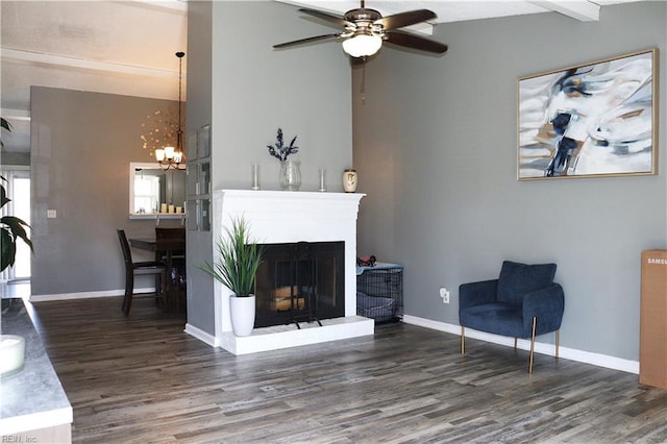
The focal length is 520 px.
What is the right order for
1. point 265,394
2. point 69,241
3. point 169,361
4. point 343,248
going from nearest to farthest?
point 265,394 < point 169,361 < point 343,248 < point 69,241

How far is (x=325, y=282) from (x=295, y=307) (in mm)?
433

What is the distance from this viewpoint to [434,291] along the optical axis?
549cm

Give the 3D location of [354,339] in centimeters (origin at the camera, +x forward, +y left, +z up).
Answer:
(499, -20, -112)

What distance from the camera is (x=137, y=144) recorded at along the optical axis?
7.94m

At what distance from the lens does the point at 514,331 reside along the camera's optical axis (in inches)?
156

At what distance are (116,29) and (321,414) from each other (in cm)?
480

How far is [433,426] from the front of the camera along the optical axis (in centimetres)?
290

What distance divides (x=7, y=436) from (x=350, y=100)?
4.71 metres

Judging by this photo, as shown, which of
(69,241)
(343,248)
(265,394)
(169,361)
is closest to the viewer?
(265,394)

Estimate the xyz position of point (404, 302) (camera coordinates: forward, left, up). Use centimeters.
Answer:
(584, -80, -90)

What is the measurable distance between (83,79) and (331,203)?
4474mm

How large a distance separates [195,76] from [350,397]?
132 inches

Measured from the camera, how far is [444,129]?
17.6 feet

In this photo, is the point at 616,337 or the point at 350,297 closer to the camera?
the point at 616,337

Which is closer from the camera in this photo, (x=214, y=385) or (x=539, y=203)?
(x=214, y=385)

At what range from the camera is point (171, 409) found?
3158 millimetres

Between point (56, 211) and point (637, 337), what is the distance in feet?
23.5

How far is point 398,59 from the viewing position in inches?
231

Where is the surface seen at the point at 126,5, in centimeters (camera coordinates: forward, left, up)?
(516, 204, 213)

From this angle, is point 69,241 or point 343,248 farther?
point 69,241

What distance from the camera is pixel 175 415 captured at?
10.0ft

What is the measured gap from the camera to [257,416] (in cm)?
305
